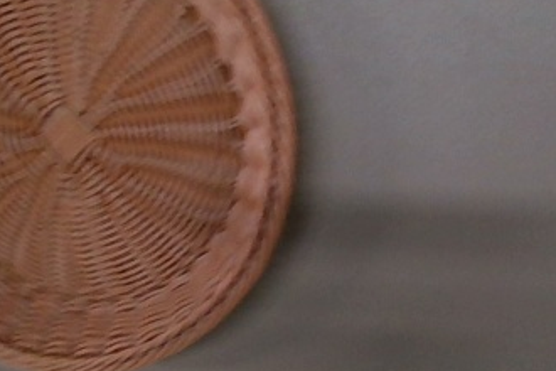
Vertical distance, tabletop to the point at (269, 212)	2 inches.
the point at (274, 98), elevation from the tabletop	2 inches.
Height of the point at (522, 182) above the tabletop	0 inches.
